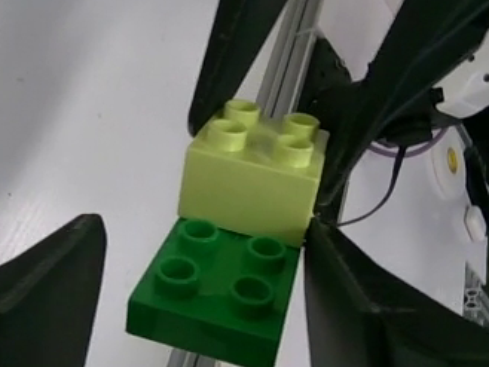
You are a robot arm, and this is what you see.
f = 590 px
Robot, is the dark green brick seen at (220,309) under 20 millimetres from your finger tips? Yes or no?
No.
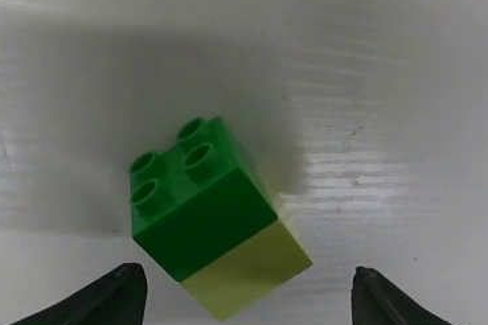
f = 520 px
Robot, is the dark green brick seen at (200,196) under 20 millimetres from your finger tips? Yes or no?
No.
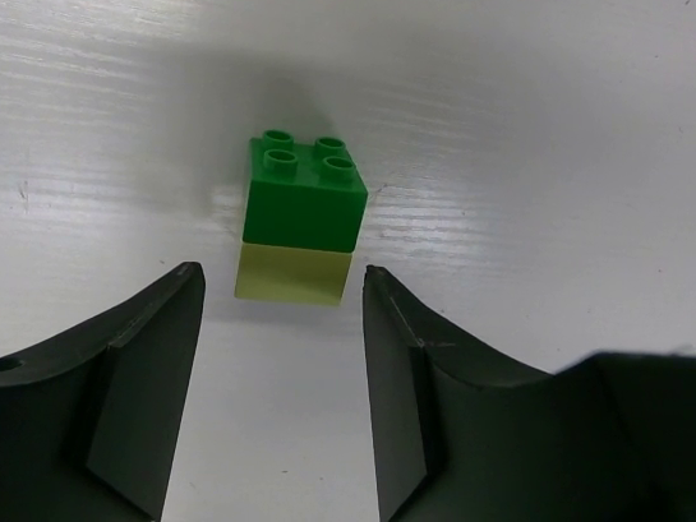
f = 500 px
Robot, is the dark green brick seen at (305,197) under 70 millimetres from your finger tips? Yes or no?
Yes.
